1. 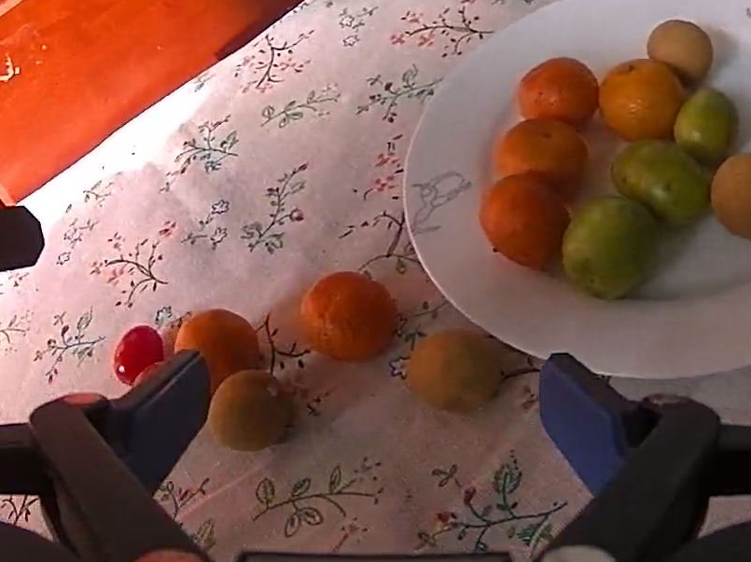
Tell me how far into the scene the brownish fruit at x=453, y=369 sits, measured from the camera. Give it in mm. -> 205
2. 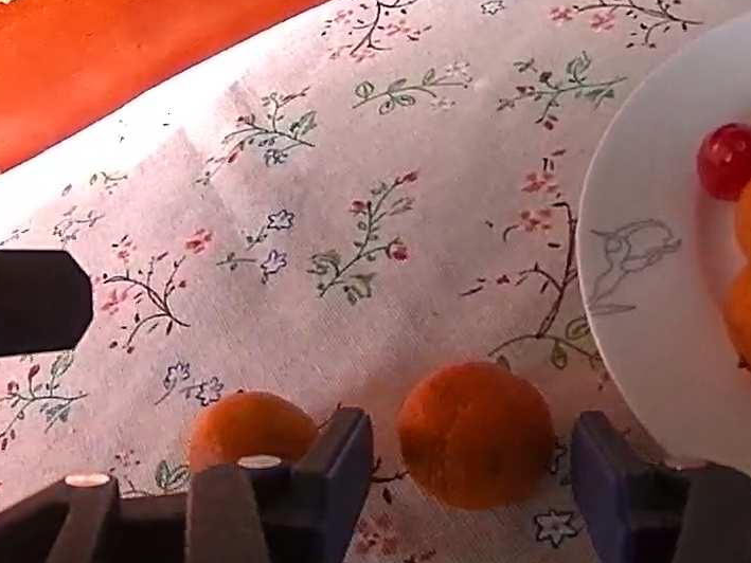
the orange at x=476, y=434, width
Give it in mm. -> 33
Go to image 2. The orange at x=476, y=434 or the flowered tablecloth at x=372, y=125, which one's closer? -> orange
